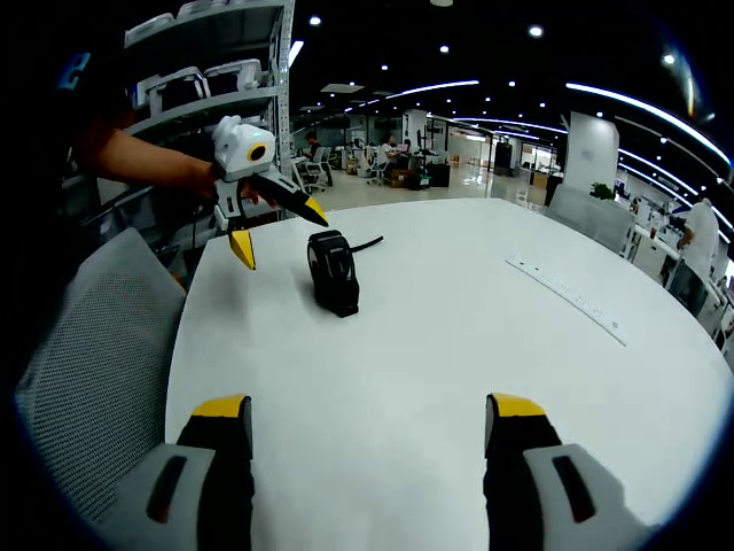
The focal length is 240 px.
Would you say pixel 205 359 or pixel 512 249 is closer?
pixel 205 359

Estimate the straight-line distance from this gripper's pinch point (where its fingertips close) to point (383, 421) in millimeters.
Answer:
76

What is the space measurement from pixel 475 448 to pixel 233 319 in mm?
310

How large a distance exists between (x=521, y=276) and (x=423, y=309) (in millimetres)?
221

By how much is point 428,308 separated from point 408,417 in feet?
0.512

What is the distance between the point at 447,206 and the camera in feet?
2.497

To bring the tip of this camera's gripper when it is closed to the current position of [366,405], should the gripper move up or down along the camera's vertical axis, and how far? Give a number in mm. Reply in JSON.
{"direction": "down", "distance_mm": 45}

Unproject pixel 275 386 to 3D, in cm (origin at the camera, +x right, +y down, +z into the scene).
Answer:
(-9.2, 9.8, 20.4)

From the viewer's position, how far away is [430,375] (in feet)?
0.720

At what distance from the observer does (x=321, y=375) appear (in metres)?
0.218

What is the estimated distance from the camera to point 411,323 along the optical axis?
28.4 centimetres

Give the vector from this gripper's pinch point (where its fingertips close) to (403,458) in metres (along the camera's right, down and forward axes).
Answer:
(0.020, 0.073, 0.024)

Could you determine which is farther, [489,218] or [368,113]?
[368,113]

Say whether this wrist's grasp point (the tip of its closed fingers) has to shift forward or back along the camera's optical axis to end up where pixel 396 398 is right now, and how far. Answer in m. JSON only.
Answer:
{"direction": "forward", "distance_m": 0.073}

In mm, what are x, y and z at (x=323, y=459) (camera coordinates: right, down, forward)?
(-37, 136, 148)

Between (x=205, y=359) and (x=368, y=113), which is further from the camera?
(x=368, y=113)

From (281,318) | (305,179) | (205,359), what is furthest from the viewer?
(305,179)

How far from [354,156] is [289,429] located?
19.761ft

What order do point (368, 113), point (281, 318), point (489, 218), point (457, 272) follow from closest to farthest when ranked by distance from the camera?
point (281, 318)
point (457, 272)
point (489, 218)
point (368, 113)

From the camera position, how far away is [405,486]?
130 millimetres

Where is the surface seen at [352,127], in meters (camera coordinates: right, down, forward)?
(-0.488, -3.925, 5.229)

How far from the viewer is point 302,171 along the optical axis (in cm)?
398.4

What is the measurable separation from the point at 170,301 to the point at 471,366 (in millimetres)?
444

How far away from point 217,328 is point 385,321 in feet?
0.717

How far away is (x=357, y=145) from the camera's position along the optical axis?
512.9 cm

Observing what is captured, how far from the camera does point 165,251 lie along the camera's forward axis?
112.1 cm

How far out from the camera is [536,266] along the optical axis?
1.350 ft
